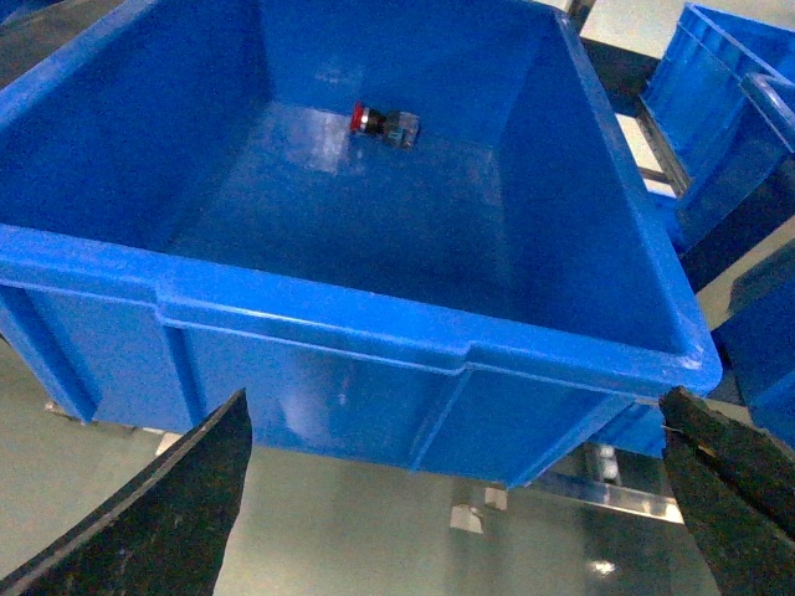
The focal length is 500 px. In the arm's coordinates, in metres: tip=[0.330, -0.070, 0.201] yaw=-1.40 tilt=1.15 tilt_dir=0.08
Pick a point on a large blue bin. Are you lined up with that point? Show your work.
Large blue bin: at (410, 349)
Where the gripper would land, going straight down: (356, 583)
Error right in the image ≈ 0.005 m
Error up in the image ≈ 0.062 m
Image right, in the arm's axes = (cos(yaw), sin(yaw)) = (cos(-1.40), sin(-1.40)) = (0.170, -0.985)
Image up, in the arm's axes = (-sin(yaw), cos(yaw)) = (0.985, 0.170)
Move = error right * image right + error up * image up = 0.005 * (0.170, -0.985) + 0.062 * (0.985, 0.170) = (0.062, 0.006) m
New position = tip + move = (0.330, -0.070) + (0.062, 0.006) = (0.392, -0.064) m
Distance to move = sqrt(0.062^2 + 0.006^2) = 0.062 m
Lined up (within 0.02 m)? 0.062 >= 0.02, so no
